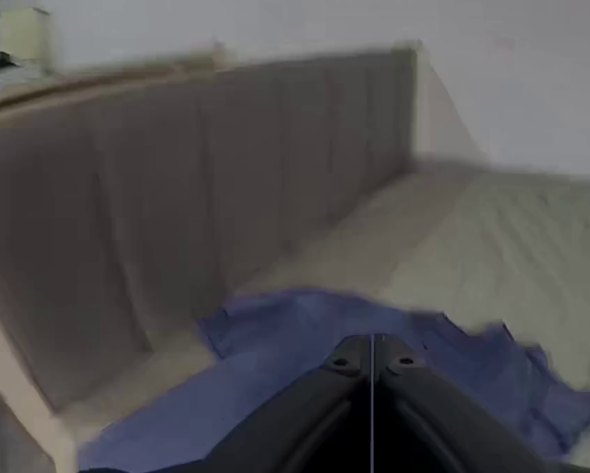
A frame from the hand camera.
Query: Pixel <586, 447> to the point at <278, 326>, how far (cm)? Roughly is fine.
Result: Estimated: 41 centimeters.
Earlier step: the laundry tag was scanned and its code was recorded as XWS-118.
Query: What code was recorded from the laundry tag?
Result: XWS-118
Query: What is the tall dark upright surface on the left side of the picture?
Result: A grey-brown padded panel
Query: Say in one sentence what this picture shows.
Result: A dark gripper is held over a rumpled blue cloth on a pale surface beside a grey-brown padded panel.
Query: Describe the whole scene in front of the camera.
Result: A crumpled blue cloth lies on a pale surface, with the dark gripper reaching over it from the bottom of the view. A long grey-brown padded panel with a light frame runs along the left, and a plain pale wall fills the background. The image is somewhat dim and blurry.
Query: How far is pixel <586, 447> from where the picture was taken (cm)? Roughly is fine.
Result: Depth: 31 centimeters.
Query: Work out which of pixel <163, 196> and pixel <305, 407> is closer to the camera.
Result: Pixel <305, 407>, I think.
